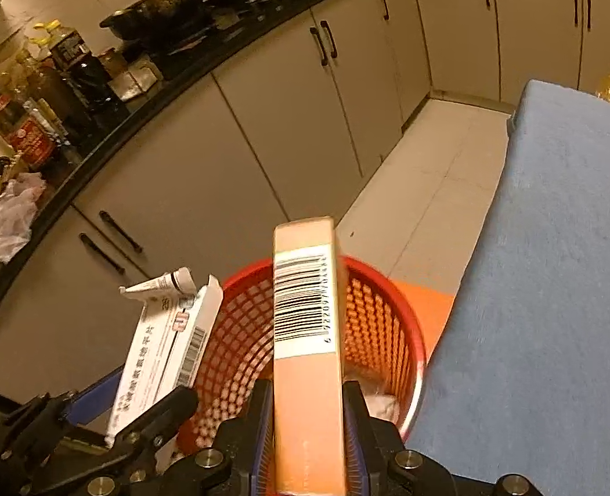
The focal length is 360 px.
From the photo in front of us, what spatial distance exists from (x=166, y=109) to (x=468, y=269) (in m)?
0.621

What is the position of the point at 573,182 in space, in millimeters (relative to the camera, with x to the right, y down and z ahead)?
(262, -75, 275)

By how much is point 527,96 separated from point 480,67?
1.281 metres

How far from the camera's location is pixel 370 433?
83 mm

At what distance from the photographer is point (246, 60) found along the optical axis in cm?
74.6

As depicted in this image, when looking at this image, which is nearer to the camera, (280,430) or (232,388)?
(280,430)

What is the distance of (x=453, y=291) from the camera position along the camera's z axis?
1017 mm

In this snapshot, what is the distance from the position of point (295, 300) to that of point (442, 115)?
1718mm

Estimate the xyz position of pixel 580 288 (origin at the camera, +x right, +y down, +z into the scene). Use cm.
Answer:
(21.4, 2.3, 21.6)

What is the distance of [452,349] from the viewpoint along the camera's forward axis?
22.2 cm

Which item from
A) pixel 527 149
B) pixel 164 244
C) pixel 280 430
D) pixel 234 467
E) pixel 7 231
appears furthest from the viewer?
pixel 164 244

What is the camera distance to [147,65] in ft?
1.991

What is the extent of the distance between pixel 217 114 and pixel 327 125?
42.7cm

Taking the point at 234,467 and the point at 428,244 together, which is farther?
the point at 428,244

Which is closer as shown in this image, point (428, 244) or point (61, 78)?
point (61, 78)

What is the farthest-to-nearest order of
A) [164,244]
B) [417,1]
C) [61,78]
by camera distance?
[417,1], [164,244], [61,78]

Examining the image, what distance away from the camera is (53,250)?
0.525 m

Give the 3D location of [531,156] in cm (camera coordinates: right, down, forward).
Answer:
(23.2, -10.3, 30.8)

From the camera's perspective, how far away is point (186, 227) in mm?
765

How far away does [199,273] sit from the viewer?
836mm

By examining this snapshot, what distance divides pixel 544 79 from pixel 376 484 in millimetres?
1722

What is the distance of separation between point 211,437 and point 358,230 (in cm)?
106.5

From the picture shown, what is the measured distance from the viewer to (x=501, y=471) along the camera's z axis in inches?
6.38
